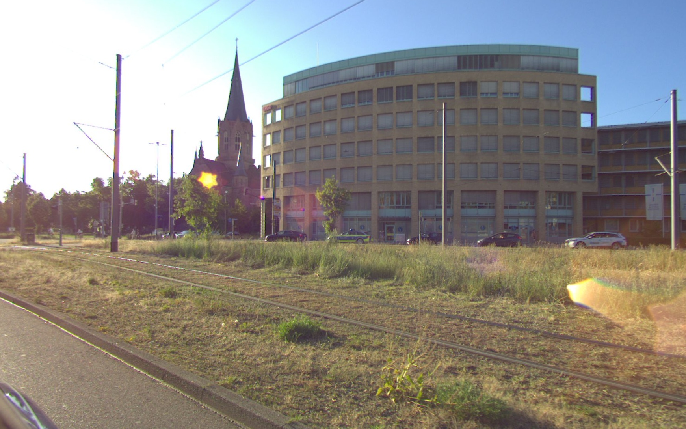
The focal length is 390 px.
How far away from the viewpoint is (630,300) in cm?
697

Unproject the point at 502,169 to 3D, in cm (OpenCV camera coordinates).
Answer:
(2084, -565, 5130)

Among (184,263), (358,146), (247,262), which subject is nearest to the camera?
(247,262)

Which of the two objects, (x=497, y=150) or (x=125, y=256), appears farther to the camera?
(x=497, y=150)

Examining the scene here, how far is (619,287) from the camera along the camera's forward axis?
7411 millimetres

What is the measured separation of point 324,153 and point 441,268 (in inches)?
1905

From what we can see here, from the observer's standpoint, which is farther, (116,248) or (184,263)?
(116,248)

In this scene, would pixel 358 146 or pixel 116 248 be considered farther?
pixel 358 146

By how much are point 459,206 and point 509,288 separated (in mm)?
44614

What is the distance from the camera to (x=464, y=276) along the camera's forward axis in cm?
983

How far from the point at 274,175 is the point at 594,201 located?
1838 inches

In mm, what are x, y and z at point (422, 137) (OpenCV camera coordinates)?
(10699, -10072, 52611)

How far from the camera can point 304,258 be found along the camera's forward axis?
13069mm

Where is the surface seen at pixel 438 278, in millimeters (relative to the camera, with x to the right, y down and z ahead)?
(2318, 1507, 9487)

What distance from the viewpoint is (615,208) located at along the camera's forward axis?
56.2 meters

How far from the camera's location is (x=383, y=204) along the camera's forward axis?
59795 mm

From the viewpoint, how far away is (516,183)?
51.1m

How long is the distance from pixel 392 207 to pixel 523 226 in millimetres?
17987

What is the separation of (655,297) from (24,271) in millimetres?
16668

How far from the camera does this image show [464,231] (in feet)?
170

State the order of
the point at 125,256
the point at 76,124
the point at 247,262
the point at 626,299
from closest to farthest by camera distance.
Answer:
the point at 626,299 → the point at 247,262 → the point at 125,256 → the point at 76,124

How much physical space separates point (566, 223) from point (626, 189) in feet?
39.3

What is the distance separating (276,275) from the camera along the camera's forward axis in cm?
1157
